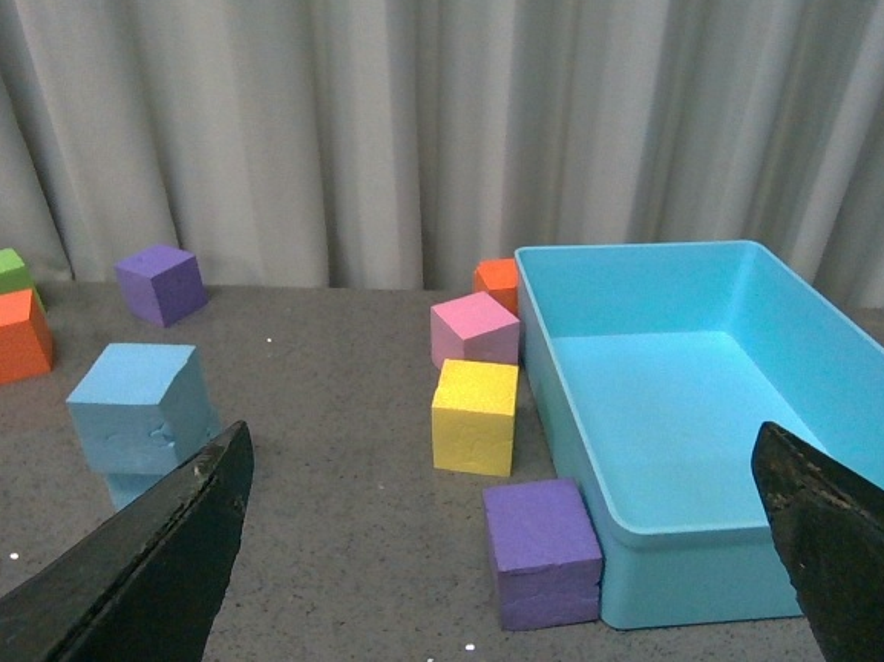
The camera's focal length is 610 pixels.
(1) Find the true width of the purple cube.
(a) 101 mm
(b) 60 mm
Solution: (b)
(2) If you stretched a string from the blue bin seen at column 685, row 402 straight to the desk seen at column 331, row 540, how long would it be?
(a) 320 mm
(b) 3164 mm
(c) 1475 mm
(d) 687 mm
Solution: (a)
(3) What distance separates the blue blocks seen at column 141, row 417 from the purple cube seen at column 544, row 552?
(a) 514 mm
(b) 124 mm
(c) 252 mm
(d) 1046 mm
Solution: (c)
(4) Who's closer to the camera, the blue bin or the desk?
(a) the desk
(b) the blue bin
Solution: (a)
